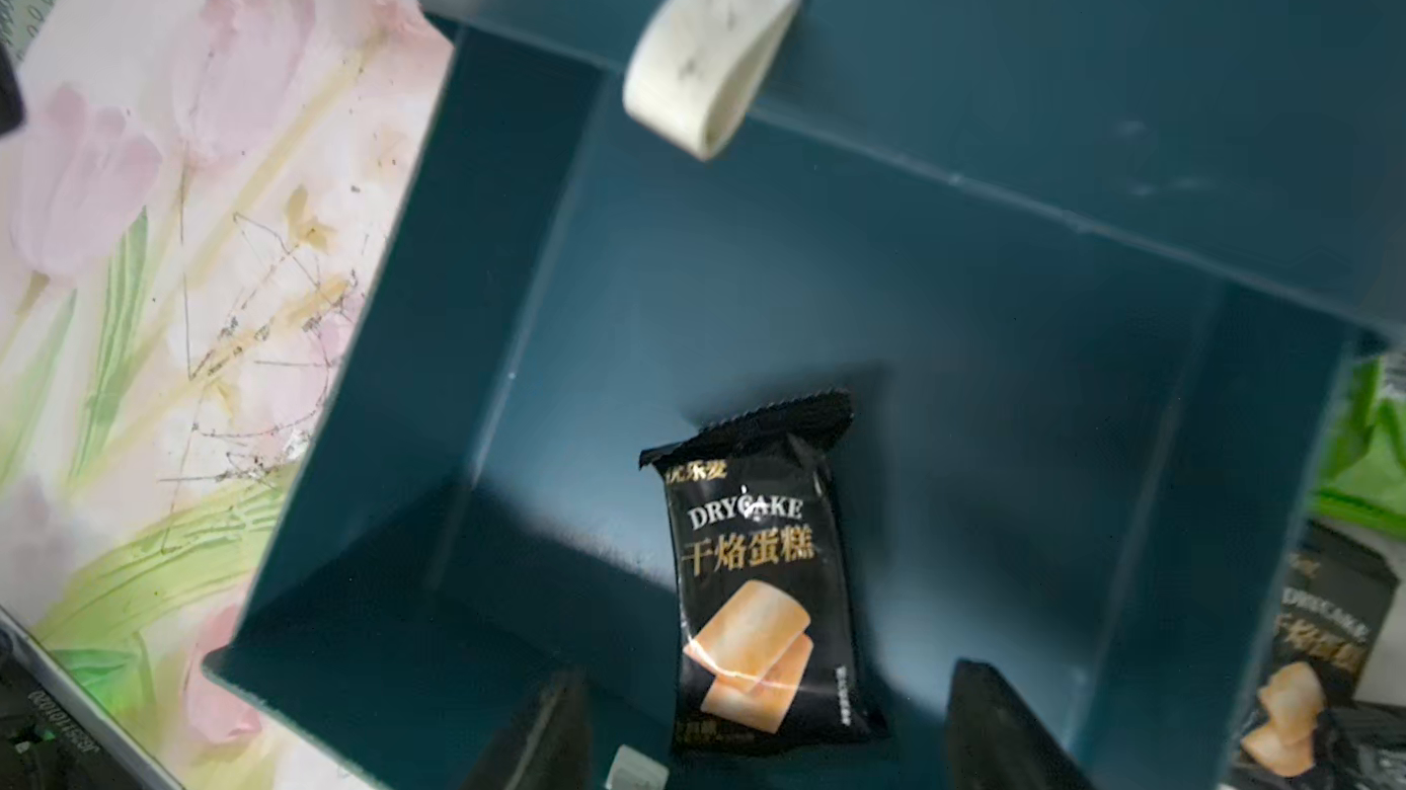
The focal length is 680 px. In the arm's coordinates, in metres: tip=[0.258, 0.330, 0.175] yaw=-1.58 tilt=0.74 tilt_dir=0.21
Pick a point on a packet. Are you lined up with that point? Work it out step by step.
Packet: pixel (766, 679)
Going straight down, the gripper lands at: (820, 629)
Gap right in the picture ≈ -0.013 m
Gap up in the picture ≈ -0.011 m
Picture right, in the arm's axes = (cos(yaw), sin(yaw)) = (cos(-1.58), sin(-1.58)) = (-0.009, -1.000)
Picture up, in the arm's axes = (-sin(yaw), cos(yaw)) = (1.000, -0.009)
Move = gap right × picture right + gap up × picture up = -0.013 × (-0.009, -1.000) + (-0.011) × (1.000, -0.009) = (-0.011, 0.013) m
Target = tip + move = (0.258, 0.330) + (-0.011, 0.013) = (0.247, 0.343) m
Length of the move = √((-0.011)² + 0.013²) = 0.017 m
Lined up (within 0.02 m)? 0.017 < 0.02, so yes
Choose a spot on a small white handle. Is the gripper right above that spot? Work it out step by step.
Small white handle: pixel (712, 37)
Going straight down, the gripper lands at: (820, 629)
Gap right in the picture ≈ 0.001 m
Gap up in the picture ≈ 0.073 m
Picture right, in the arm's axes = (cos(yaw), sin(yaw)) = (cos(-1.58), sin(-1.58)) = (-0.009, -1.000)
Picture up, in the arm's axes = (-sin(yaw), cos(yaw)) = (1.000, -0.009)
Move = gap right × picture right + gap up × picture up = 0.001 × (-0.009, -1.000) + 0.073 × (1.000, -0.009) = (0.073, -0.002) m
Target = tip + move = (0.258, 0.330) + (0.073, -0.002) = (0.331, 0.328) m
Length of the move = √(0.073² + (-0.002)²) = 0.073 m
Lined up (within 0.02 m)? 0.073 ≥ 0.02, so no
